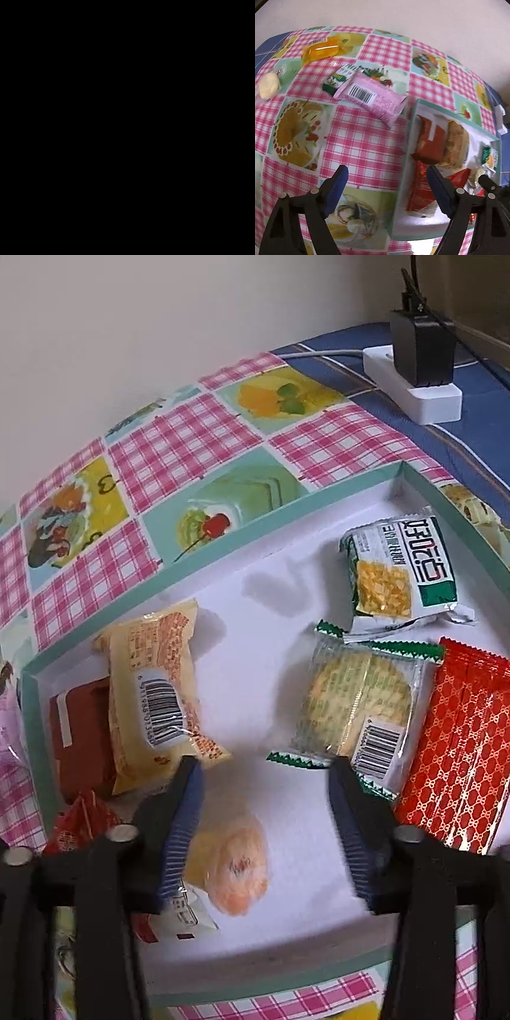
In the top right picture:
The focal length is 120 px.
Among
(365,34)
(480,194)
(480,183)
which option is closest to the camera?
(480,183)

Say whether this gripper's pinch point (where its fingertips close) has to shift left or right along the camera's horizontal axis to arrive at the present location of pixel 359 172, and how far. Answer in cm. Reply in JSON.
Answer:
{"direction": "left", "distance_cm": 3.9}

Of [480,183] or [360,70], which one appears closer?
[480,183]

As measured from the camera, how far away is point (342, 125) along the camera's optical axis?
188 mm

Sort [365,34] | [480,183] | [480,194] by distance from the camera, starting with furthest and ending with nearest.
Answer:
[365,34] > [480,194] > [480,183]

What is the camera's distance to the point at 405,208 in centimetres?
15.4

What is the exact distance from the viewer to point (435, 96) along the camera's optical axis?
24.9cm

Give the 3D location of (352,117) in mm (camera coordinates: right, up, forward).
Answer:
(-50, 18, 196)

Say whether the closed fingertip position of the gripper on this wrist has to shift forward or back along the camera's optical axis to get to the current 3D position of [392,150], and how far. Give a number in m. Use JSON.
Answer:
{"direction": "forward", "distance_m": 0.062}

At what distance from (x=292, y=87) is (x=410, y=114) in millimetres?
253

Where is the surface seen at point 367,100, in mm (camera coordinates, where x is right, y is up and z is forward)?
(-21, 40, 173)

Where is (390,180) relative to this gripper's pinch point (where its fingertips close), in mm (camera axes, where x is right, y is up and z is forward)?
(9, -40, 45)

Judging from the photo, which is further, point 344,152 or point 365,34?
point 365,34

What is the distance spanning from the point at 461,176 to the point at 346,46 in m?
0.361

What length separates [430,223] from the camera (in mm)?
152

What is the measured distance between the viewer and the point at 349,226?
134 millimetres

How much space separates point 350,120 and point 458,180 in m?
0.183

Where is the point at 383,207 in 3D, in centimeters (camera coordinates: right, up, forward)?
(0.0, -12.2, 15.6)

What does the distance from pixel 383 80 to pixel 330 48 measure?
14.6 centimetres

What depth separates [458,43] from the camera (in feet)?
0.895

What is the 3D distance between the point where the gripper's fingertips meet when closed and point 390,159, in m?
0.057

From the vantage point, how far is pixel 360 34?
0.885 feet

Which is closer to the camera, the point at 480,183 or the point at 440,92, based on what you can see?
the point at 480,183

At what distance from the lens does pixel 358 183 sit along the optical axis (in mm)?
162

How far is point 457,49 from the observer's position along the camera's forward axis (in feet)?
0.978

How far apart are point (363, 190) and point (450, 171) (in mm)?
160

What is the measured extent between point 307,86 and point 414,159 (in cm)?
24.4
